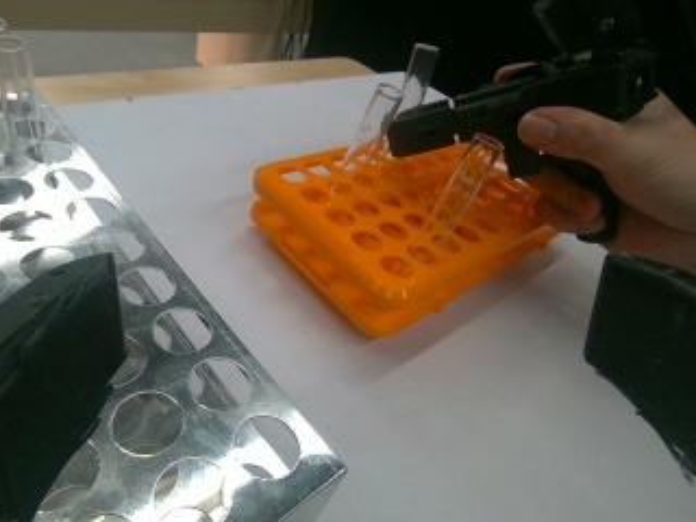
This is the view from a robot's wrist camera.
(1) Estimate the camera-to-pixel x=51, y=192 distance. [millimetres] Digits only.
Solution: 176
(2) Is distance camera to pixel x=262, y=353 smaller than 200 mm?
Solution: No
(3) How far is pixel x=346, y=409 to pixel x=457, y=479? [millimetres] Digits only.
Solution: 58
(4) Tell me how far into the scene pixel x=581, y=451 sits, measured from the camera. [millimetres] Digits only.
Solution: 255
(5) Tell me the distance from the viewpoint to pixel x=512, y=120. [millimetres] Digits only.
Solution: 263
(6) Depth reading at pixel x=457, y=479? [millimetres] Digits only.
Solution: 220
